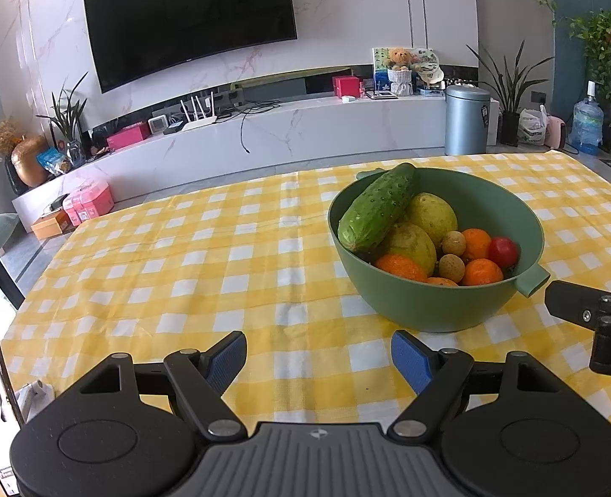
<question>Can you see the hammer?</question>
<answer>no</answer>
<question>Point to the green bowl.</question>
<answer>(440, 309)</answer>
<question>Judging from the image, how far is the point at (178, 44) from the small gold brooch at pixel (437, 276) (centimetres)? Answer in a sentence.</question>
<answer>I'd need a view that shows the small gold brooch, and this one doesn't.</answer>
<question>Give the depth of the yellow checked tablecloth at pixel (190, 266) relative to the camera. In centimetres, please. Answer in a sentence.</question>
<answer>I'd estimate 37.4 centimeters.</answer>
<question>Tell me the distance from the viewpoint to the cucumber. In centimetres, please. Tell me briefly.</question>
<answer>Close to 23.3 centimeters.</answer>
